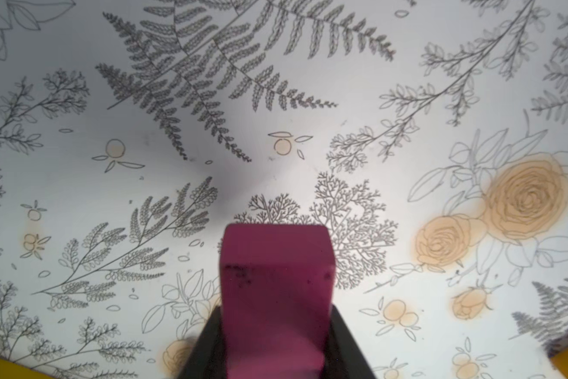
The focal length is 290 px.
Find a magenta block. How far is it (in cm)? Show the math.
Pixel: (275, 259)
Edge pixels: (222, 318), (329, 318)
Apparent size = 329 - 222 = 107 px
Physical size ≈ 2.8 cm
Depth = focal length · physical size / apparent size = 290 · 2.8 / 107 = 7.6 cm
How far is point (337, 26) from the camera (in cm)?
11.4
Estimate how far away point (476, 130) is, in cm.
12.6
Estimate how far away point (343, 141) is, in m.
0.127
